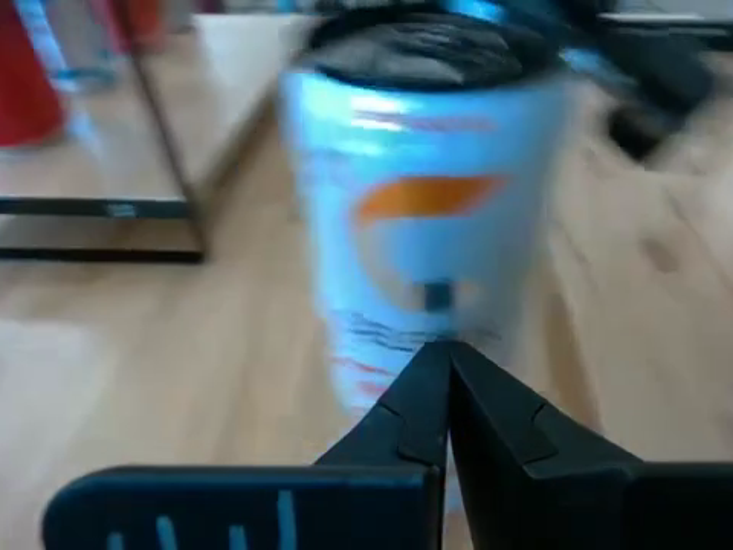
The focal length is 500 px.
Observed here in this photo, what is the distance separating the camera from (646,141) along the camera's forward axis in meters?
0.192

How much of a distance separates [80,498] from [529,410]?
5.6 cm

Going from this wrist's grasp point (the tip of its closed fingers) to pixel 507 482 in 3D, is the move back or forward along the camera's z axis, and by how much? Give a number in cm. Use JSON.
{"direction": "back", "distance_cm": 4.6}

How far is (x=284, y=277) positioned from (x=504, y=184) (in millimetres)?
209

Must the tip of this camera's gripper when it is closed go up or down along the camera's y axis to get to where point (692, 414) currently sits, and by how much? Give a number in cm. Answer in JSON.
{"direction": "down", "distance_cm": 4.0}

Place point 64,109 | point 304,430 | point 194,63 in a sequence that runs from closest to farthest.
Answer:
point 304,430
point 64,109
point 194,63

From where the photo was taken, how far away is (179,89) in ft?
1.327

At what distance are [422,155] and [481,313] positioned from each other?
1.56 inches

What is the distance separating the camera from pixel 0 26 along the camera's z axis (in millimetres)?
286

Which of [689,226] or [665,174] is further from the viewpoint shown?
[665,174]

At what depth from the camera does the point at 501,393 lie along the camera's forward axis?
7.7 centimetres

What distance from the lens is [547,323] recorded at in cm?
24.6

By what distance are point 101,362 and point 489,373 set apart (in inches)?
8.68

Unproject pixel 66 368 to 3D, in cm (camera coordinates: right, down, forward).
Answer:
(-14.2, 4.5, 24.4)

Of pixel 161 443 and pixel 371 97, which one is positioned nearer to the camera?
pixel 371 97

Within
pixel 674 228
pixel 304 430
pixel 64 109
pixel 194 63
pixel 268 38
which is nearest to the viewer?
pixel 304 430

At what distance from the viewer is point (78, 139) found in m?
0.337

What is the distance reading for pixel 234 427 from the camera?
0.213 m

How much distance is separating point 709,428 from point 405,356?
0.165m

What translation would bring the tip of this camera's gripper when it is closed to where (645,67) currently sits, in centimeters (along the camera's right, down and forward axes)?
(7.5, -8.9, 5.0)

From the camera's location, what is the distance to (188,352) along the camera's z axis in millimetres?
248

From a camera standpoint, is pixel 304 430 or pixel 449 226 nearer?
pixel 449 226

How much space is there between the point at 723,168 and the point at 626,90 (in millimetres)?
253

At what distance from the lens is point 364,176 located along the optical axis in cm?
9.3

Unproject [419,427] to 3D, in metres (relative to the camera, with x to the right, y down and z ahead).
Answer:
(0.007, 0.021, 0.066)

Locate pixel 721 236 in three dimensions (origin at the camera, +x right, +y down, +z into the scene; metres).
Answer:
(0.222, -0.024, 0.292)

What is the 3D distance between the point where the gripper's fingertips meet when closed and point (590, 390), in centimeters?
13.7
